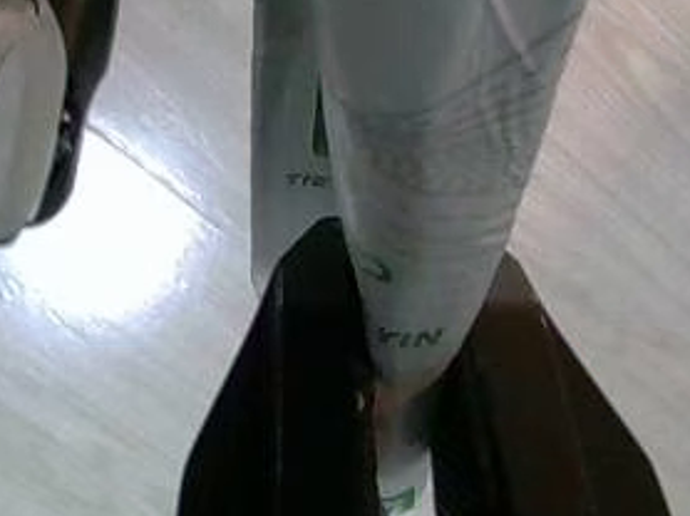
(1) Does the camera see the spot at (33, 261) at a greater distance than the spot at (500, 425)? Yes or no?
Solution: yes
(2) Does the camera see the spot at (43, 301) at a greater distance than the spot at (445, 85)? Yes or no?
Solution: yes
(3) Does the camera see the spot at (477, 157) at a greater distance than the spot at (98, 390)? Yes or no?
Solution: no
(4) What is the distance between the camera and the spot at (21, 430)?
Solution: about 65.4 cm
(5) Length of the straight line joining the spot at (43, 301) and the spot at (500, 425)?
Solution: about 58.9 cm
